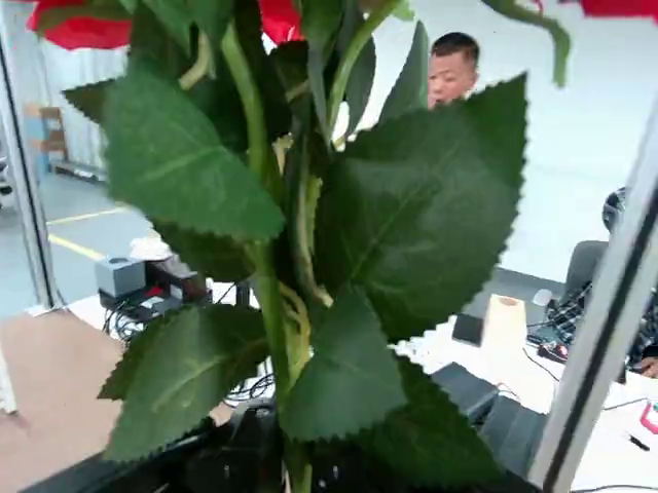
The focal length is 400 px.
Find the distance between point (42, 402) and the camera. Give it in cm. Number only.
74.7
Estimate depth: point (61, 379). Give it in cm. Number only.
80.8
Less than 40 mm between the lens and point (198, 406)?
no
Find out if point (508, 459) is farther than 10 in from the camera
yes
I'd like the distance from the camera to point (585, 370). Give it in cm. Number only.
38.4
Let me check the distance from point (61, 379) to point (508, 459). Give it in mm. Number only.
861
